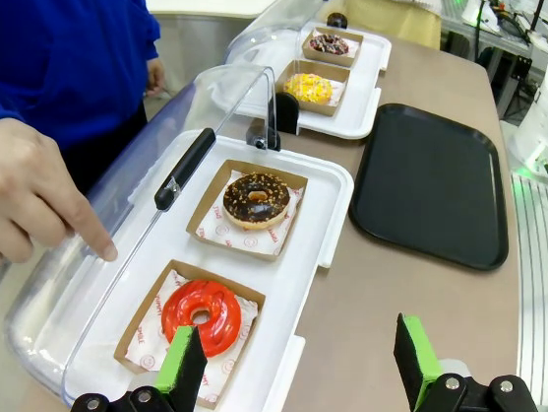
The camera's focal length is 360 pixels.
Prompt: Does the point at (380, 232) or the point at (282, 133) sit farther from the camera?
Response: the point at (282, 133)

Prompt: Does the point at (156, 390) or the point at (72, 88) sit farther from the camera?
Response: the point at (72, 88)

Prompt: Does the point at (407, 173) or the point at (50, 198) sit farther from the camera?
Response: the point at (407, 173)

